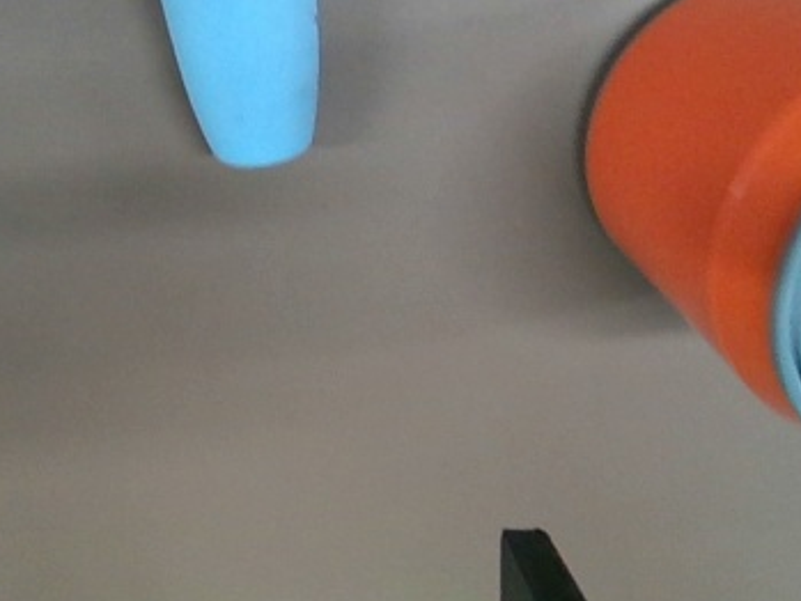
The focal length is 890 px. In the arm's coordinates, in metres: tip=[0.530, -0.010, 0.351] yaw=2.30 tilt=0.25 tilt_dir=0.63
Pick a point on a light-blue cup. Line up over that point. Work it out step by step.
Light-blue cup: at (239, 1)
Spot straight below the gripper: (285, 125)
Gap right in the image ≈ -0.020 m
Gap up in the image ≈ 0.063 m
Image right, in the arm's axes = (cos(yaw), sin(yaw)) = (cos(2.30), sin(2.30)) = (-0.666, 0.746)
Image up, in the arm's axes = (-sin(yaw), cos(yaw)) = (-0.746, -0.666)
Move = gap right × image right + gap up × image up = -0.020 × (-0.666, 0.746) + 0.063 × (-0.746, -0.666) = (-0.034, -0.057) m
Goal = tip + move = (0.530, -0.010) + (-0.034, -0.057) = (0.496, -0.067) m
Length of the move = √((-0.034)² + (-0.057)²) = 0.066 m
Lined up to begin with (within 0.02 m)? 0.066 ≥ 0.02, so no
